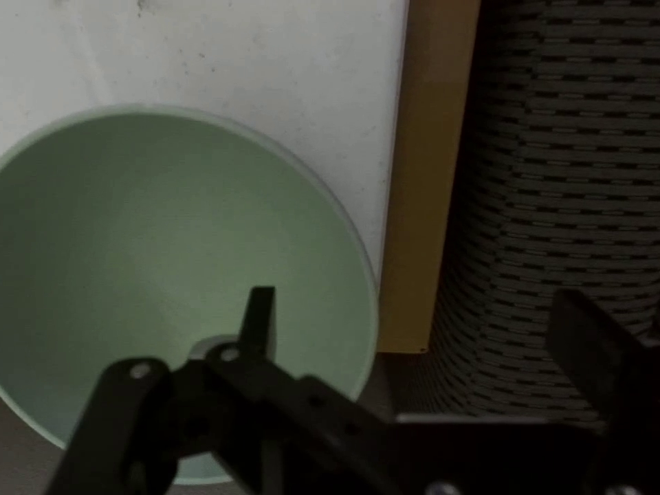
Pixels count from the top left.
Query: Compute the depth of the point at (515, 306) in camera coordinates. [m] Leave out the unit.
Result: 0.310
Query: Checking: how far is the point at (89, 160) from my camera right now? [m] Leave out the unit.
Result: 0.183
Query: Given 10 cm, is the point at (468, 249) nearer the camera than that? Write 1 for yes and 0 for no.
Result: 0
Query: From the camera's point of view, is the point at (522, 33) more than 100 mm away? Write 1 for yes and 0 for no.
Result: 1
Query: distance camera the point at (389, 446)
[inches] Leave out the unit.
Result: 3.1
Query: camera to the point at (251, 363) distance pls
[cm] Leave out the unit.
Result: 11.2
